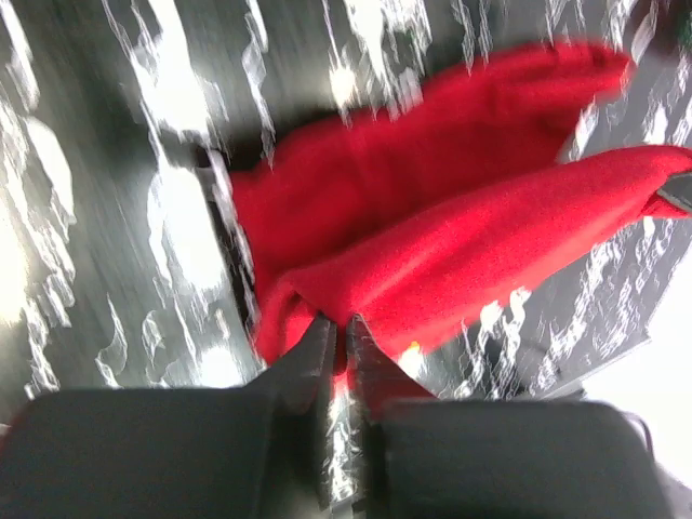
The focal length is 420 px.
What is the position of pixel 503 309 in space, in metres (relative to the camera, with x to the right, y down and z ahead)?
(0.158, 0.047, 0.427)

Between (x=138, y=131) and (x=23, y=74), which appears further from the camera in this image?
(x=138, y=131)

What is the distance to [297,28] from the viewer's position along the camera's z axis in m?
0.20

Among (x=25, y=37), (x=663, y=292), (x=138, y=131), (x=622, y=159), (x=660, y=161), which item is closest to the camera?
(x=25, y=37)

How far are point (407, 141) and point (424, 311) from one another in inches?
4.84

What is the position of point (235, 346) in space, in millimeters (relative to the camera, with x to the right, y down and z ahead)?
(-72, 53, 270)

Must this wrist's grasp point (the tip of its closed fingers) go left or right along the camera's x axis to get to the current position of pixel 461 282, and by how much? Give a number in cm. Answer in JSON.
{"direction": "right", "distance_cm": 4.7}

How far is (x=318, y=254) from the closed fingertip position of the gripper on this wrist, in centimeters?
9.0

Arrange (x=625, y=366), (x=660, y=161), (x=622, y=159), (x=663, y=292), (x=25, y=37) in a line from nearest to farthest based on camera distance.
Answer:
1. (x=25, y=37)
2. (x=622, y=159)
3. (x=660, y=161)
4. (x=663, y=292)
5. (x=625, y=366)

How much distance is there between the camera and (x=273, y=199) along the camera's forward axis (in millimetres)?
222

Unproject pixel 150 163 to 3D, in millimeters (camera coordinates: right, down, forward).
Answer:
(-90, -46, 192)

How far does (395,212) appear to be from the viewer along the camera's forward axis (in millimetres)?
245

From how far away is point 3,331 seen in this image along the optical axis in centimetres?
19.4

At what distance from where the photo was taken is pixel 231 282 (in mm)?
246

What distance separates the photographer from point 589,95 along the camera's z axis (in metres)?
0.28

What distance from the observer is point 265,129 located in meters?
0.21

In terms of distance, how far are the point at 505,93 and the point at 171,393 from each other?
0.911 ft

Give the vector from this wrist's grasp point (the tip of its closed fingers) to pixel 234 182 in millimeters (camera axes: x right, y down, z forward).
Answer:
(-57, -61, 67)

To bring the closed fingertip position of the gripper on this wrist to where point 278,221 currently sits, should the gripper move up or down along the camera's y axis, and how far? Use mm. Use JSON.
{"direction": "up", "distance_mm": 42}

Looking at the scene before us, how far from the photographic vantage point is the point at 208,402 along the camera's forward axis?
0.107ft

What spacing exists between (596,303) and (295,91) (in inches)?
19.90

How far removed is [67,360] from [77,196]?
0.09 meters

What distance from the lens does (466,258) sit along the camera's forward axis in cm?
16.6

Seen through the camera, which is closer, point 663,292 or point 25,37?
point 25,37

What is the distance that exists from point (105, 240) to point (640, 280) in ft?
2.16

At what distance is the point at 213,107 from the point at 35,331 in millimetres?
138

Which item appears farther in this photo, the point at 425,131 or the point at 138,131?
the point at 425,131
